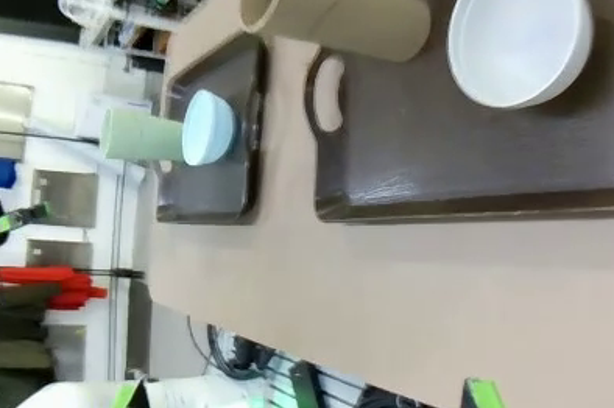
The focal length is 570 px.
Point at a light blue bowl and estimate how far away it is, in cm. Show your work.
Pixel: (208, 123)
Endpoints: (208, 91), (208, 162)
Size in the image = 162 - 91 = 71 px
Physical size: about 10.6 cm
Distance from the camera = focal length * physical size / size in the image = 570 * 10.6 / 71 = 85.1 cm
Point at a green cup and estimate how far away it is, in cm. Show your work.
Pixel: (131, 134)
Endpoints: (141, 112), (141, 159)
Size in the image = 159 - 112 = 47 px
Physical size: about 7.8 cm
Distance from the camera = focal length * physical size / size in the image = 570 * 7.8 / 47 = 94.6 cm
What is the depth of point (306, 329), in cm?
65.1
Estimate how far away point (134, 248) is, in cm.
438.2
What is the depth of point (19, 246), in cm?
396.4
